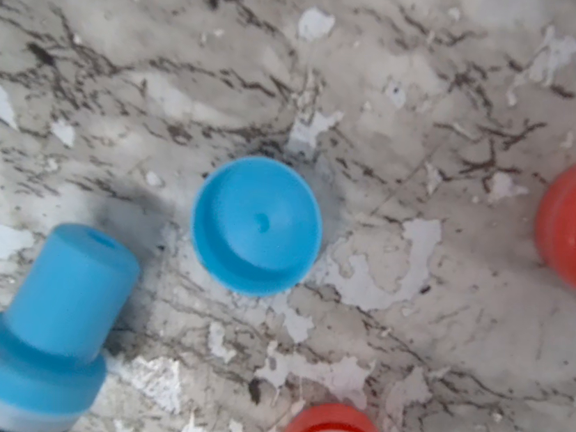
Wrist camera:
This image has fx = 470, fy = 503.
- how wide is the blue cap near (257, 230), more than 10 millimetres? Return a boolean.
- true
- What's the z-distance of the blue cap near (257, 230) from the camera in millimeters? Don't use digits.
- one hundred one millimetres
